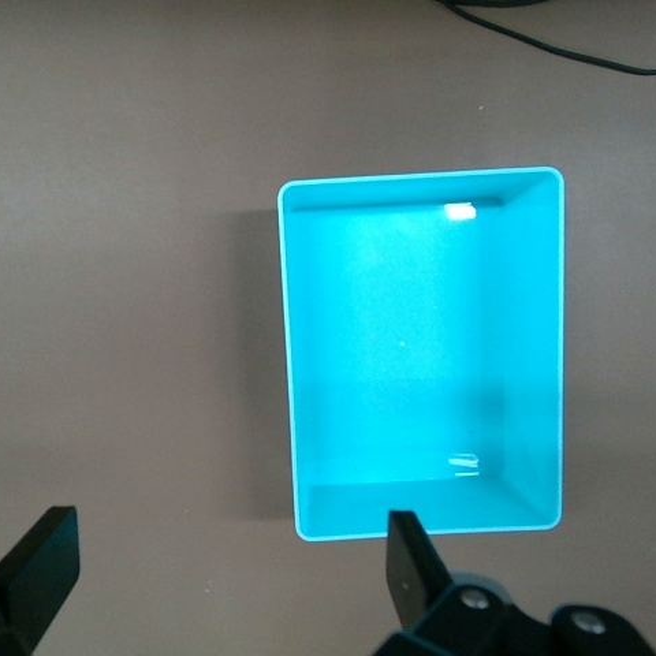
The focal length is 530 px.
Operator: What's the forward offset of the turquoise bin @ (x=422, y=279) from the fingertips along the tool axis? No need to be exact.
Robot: 39 cm.
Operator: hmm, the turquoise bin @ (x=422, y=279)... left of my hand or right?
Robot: Right.
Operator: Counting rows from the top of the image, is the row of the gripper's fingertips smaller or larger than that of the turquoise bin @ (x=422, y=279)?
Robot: Larger.
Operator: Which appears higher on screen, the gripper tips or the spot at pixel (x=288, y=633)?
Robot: The gripper tips.
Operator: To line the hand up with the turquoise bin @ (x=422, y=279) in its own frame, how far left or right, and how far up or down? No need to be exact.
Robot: Right: 17 cm and up: 7 cm.
